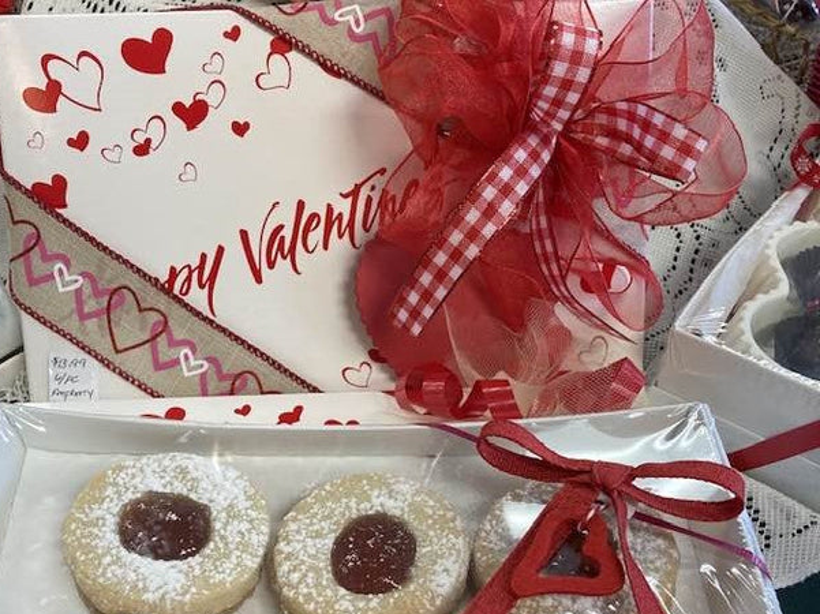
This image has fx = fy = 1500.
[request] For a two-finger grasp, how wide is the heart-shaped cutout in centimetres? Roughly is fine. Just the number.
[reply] 3
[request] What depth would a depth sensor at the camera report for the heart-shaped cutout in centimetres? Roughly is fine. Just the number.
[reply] 50
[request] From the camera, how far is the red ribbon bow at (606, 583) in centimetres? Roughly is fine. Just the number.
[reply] 48
